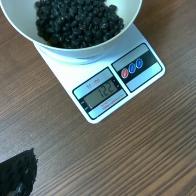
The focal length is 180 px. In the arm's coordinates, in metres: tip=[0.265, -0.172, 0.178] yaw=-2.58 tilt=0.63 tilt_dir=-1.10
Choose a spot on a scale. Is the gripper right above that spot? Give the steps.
Scale: at (135, 67)
Spot straight below the gripper: (113, 140)
Offset right in the picture: about 0.032 m
Offset up in the picture: about 0.113 m
Picture right, in the arm's axes = (cos(yaw), sin(yaw)) = (cos(-2.58), sin(-2.58)) = (-0.846, -0.533)
Picture up, in the arm's axes = (-sin(yaw), cos(yaw)) = (0.533, -0.846)
Move = offset right * picture right + offset up * picture up = 0.032 * (-0.846, -0.533) + 0.113 * (0.533, -0.846) = (0.033, -0.113) m
New position = tip + move = (0.265, -0.172) + (0.033, -0.113) = (0.298, -0.285) m
Distance to move = sqrt(0.033^2 + (-0.113)^2) = 0.118 m
Lined up (within 0.02 m)? 0.118 >= 0.02, so no
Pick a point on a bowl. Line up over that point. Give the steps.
Bowl: at (84, 50)
Spot straight below the gripper: (113, 140)
Offset right in the picture: about -0.037 m
Offset up in the picture: about 0.103 m
Picture right, in the arm's axes = (cos(yaw), sin(yaw)) = (cos(-2.58), sin(-2.58)) = (-0.846, -0.533)
Picture up, in the arm's axes = (-sin(yaw), cos(yaw)) = (0.533, -0.846)
Move = offset right * picture right + offset up * picture up = -0.037 * (-0.846, -0.533) + 0.103 * (0.533, -0.846) = (0.086, -0.067) m
New position = tip + move = (0.265, -0.172) + (0.086, -0.067) = (0.351, -0.239) m
Distance to move = sqrt(0.086^2 + (-0.067)^2) = 0.109 m
Lined up before the move (within 0.02 m)? 0.109 >= 0.02, so no
